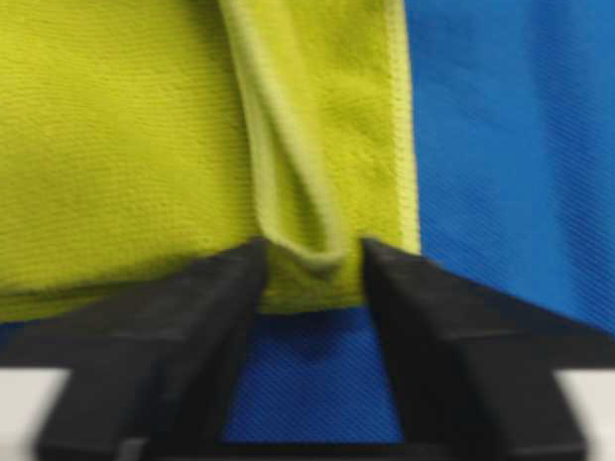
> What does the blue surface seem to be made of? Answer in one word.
Fabric
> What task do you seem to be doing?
You seem to be folding or picking up a cloth.
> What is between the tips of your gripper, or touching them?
A raised fold of yellow cloth is between the gripper's tips.
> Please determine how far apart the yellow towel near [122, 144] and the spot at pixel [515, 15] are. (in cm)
12.2
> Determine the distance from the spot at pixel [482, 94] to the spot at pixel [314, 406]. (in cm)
10.1
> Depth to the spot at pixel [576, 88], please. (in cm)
18.5
